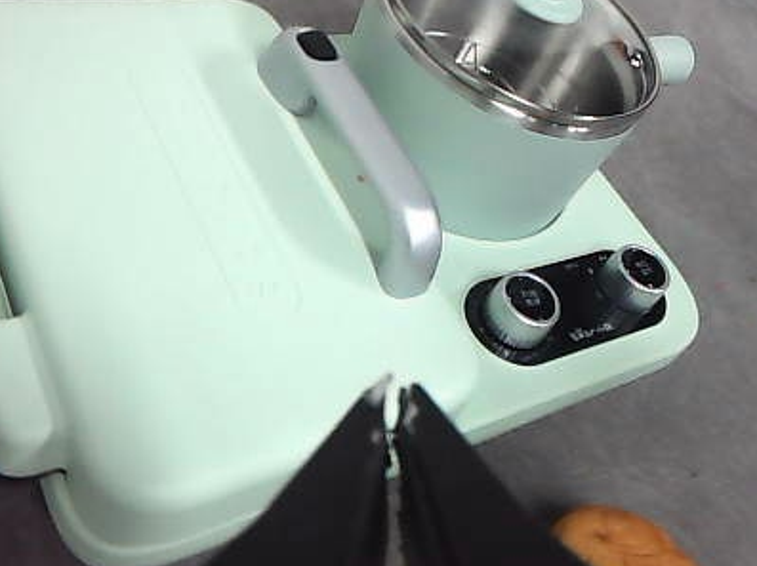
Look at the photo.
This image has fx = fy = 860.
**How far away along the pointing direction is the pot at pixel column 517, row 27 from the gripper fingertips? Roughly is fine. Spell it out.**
Thirty-four centimetres

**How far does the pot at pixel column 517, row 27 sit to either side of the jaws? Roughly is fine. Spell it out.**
Right six centimetres

